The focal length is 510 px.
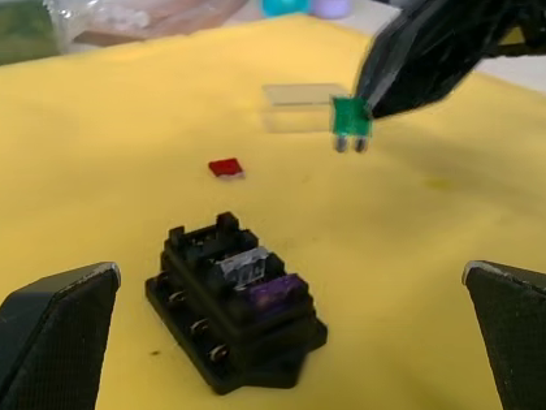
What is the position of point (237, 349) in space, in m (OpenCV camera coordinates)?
(-0.012, 0.049, 0.171)

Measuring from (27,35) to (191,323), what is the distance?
0.353 metres

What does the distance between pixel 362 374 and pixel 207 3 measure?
567 mm

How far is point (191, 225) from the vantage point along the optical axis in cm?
26.1

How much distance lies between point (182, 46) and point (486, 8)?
363mm

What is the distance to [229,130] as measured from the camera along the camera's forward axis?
1.177ft

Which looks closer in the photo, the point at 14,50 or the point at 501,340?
the point at 501,340

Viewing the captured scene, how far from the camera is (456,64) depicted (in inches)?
7.67

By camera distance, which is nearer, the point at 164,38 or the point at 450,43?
the point at 450,43

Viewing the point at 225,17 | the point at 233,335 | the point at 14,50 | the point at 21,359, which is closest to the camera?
the point at 21,359

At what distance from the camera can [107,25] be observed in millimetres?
548

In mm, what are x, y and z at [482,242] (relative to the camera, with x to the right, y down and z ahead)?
(110, 20, 273)

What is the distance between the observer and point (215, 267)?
0.604ft

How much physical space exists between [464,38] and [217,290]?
127mm

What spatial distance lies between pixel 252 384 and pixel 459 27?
0.146 m

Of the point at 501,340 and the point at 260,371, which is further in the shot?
the point at 260,371

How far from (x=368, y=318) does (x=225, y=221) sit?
73 millimetres

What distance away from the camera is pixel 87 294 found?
0.083 metres

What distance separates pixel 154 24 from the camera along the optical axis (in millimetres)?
553

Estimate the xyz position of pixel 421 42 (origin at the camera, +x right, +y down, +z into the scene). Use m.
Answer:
(0.052, -0.057, 0.187)

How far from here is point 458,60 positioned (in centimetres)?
19.5

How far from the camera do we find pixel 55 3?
0.441 m

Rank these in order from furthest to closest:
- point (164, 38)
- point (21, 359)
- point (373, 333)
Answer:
point (164, 38), point (373, 333), point (21, 359)
